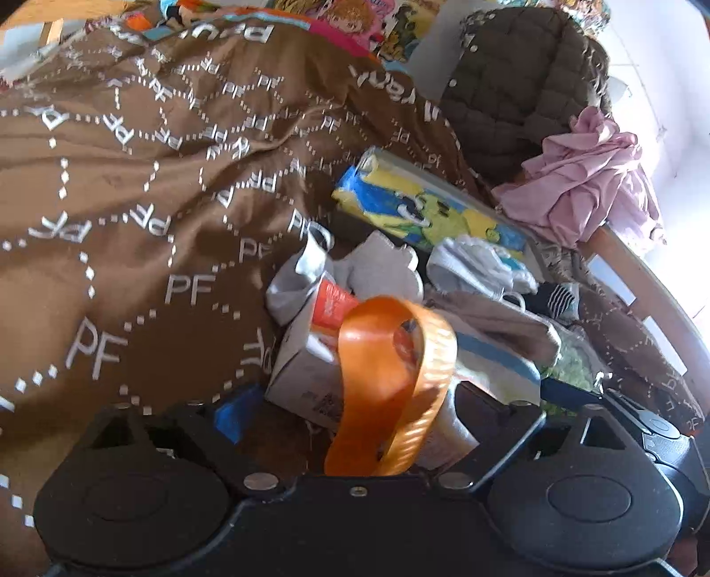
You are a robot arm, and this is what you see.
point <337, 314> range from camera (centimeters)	19.0
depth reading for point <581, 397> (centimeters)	20.6
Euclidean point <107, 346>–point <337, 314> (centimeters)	12.9
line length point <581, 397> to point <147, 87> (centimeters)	49.4
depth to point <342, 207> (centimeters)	36.1
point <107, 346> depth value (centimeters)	13.1
